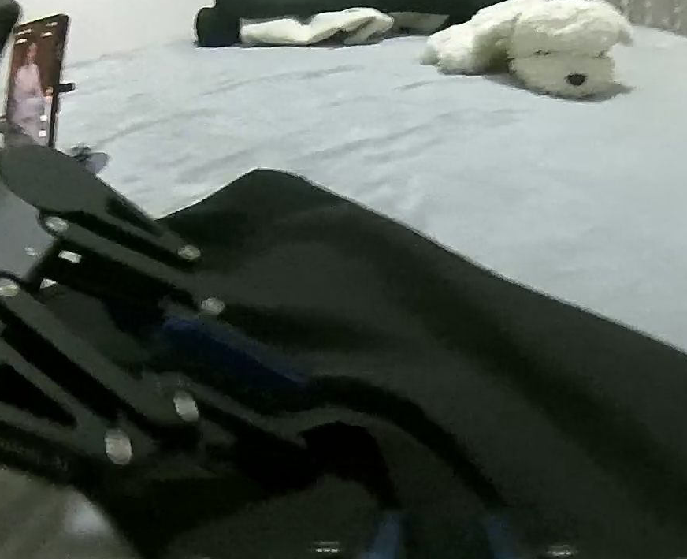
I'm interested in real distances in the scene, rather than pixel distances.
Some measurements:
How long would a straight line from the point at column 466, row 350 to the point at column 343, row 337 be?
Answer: 4.2 cm
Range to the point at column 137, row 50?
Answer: 109.7 cm
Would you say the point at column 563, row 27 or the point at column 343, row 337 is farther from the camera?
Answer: the point at column 563, row 27
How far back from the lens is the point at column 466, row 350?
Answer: 18.8 cm
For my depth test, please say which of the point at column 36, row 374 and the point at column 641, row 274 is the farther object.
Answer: the point at column 641, row 274
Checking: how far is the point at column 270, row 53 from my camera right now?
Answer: 84.3 cm
